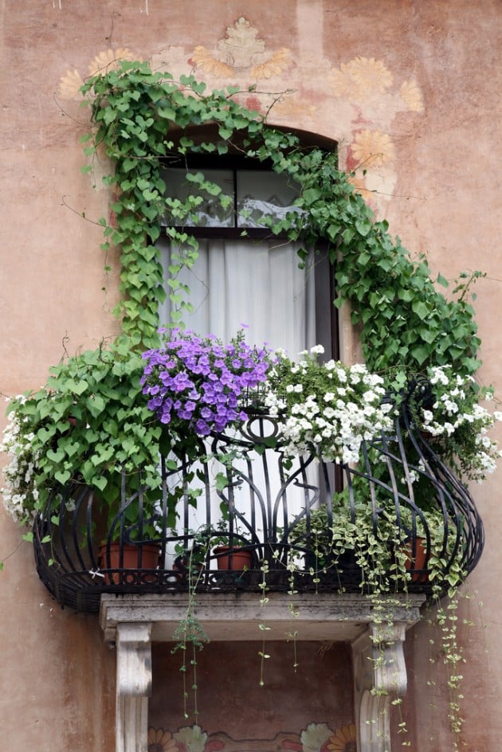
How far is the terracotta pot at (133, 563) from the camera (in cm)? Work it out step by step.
Endpoints: (98, 562), (158, 562)
Actual size ≈ 28.3 cm
Apparent size = 158 - 98 = 60 px
Focal length ≈ 1290 px
Distance from the camera = focal length * actual size / apparent size = 1290 * 28.3 / 60 = 608.5 cm
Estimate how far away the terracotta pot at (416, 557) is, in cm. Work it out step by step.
Endpoints: (416, 536), (416, 583)
Actual size ≈ 22.4 cm
Apparent size = 583 - 536 = 47 px
Distance from the camera = focal length * actual size / apparent size = 1290 * 22.4 / 47 = 614.8 cm
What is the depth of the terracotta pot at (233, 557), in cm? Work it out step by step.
Endpoints: (215, 556), (252, 558)
Actual size ≈ 17.3 cm
Apparent size = sqrt((252 - 215)^2 + (558 - 556)^2) = 37 px
Distance from the camera = focal length * actual size / apparent size = 1290 * 17.3 / 37 = 603.2 cm
